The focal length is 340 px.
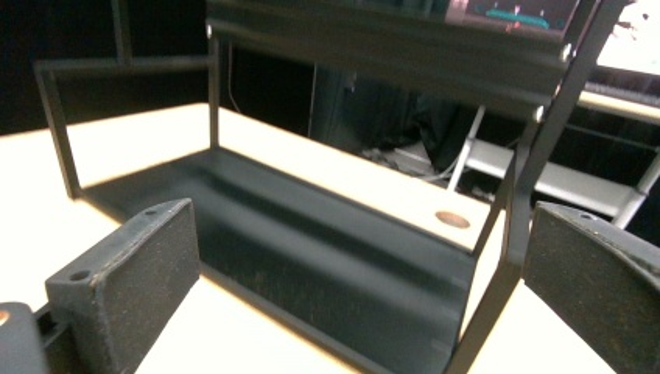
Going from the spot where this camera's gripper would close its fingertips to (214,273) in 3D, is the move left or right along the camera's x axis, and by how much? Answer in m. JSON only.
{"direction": "left", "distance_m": 0.084}

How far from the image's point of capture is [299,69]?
142.6 centimetres

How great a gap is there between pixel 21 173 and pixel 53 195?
1.98 inches

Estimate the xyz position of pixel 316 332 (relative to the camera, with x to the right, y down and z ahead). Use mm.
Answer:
(-7, 84, 194)

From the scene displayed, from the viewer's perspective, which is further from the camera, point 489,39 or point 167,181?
point 167,181

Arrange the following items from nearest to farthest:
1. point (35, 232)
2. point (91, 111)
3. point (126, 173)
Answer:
1. point (35, 232)
2. point (126, 173)
3. point (91, 111)

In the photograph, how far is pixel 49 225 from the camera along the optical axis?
0.785 feet

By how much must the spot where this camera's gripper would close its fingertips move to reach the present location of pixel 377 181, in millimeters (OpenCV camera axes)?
(49, -13, 298)

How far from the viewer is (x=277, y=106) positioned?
1.54m

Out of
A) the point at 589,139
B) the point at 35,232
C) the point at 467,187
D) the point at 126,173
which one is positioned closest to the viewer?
the point at 35,232

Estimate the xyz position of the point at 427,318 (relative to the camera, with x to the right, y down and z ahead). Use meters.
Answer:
(0.064, 0.086, 0.221)

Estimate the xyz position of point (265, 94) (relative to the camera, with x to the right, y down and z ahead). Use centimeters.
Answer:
(-29.1, -42.0, 153.5)

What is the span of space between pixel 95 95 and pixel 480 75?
1.23 metres

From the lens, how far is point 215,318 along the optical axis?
7.80 inches

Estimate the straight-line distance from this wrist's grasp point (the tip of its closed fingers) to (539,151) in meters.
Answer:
0.10

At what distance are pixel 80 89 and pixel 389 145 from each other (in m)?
1.67

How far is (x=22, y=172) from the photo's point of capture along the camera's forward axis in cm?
29.0

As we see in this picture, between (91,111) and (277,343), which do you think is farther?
(91,111)

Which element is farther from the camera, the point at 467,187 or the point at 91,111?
the point at 467,187

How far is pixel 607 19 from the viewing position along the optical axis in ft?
0.42

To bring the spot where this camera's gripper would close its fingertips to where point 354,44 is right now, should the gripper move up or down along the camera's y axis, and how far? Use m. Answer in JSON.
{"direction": "up", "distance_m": 0.120}

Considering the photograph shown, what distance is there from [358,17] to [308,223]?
0.17 m

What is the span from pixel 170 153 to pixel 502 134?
5.031 feet

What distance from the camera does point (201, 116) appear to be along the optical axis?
19.65 inches

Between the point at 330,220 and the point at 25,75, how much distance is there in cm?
108.9

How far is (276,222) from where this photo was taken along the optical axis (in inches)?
11.24

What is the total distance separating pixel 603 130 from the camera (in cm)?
137.3
